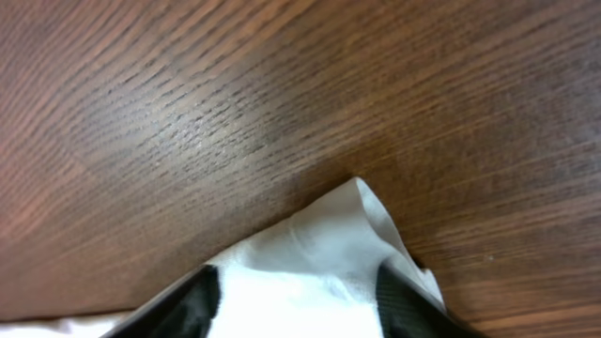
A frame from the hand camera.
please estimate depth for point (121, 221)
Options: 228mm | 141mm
141mm
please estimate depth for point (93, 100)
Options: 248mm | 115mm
115mm
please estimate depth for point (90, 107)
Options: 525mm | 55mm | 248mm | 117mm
117mm
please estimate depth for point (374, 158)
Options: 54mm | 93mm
93mm
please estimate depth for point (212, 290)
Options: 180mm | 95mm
95mm
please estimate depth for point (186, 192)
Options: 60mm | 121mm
121mm
